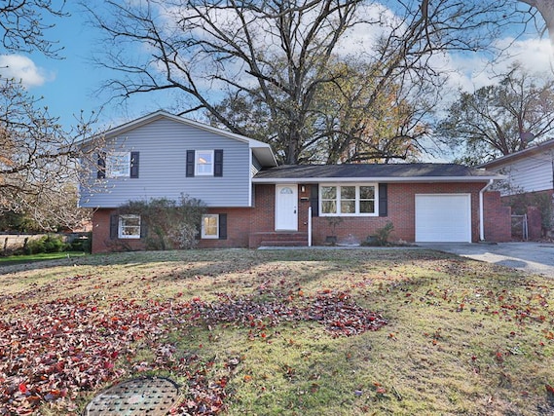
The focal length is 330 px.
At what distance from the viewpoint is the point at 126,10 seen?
58.8ft

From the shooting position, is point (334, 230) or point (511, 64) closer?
point (511, 64)

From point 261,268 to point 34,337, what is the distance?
14.4 feet

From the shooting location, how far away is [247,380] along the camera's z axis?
2.70 meters

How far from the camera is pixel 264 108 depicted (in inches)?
847

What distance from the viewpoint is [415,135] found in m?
22.3

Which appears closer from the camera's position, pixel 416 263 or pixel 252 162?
pixel 416 263

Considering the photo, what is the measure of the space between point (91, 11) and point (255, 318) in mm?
17102

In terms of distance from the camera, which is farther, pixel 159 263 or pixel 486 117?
pixel 486 117

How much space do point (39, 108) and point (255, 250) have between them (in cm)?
737

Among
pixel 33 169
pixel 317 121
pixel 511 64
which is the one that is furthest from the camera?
pixel 317 121

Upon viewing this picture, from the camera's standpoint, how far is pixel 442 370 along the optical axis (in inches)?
109

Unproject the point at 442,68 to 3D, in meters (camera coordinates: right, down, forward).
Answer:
(4.28, -3.60, 8.52)

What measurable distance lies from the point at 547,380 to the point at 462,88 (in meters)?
25.3

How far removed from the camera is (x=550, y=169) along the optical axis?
16.1 meters

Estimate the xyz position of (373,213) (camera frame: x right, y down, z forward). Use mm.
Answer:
(4011, 243, 13720)

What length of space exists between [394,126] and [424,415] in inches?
804

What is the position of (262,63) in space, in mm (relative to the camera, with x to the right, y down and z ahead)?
(-929, -9196, 21064)

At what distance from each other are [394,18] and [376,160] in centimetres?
1752

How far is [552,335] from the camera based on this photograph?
3.42 metres

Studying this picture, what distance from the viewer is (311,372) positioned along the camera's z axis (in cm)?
280

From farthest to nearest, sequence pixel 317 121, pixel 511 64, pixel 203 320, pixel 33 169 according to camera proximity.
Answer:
pixel 317 121 → pixel 511 64 → pixel 33 169 → pixel 203 320

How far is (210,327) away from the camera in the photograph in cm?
373
